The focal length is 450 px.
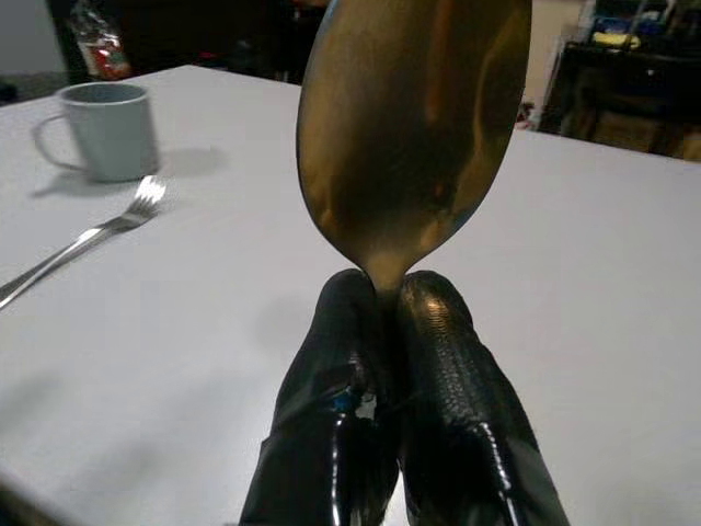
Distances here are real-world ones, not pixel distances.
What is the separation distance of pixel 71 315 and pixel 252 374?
13.0 cm

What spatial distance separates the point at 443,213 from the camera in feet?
0.31

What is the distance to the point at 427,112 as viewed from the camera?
85 mm

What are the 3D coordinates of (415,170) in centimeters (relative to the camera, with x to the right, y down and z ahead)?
(1.3, -1.7, 8.9)

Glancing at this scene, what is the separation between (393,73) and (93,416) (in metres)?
0.23

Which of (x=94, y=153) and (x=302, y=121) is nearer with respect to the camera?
(x=302, y=121)

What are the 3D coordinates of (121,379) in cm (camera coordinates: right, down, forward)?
(-12.5, 6.8, 24.2)

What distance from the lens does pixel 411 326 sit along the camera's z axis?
0.268ft

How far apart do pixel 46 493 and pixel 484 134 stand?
22.6cm

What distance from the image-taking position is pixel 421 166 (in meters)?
0.09

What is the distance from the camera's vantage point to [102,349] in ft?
0.85

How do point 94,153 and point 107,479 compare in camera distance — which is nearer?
point 107,479

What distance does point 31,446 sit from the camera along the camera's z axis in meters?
0.21

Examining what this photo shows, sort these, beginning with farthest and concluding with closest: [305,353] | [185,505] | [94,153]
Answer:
[94,153], [185,505], [305,353]

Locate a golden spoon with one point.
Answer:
(411, 130)

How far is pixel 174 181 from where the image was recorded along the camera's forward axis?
44.7cm

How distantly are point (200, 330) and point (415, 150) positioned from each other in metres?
0.23

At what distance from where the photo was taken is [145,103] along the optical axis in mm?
422
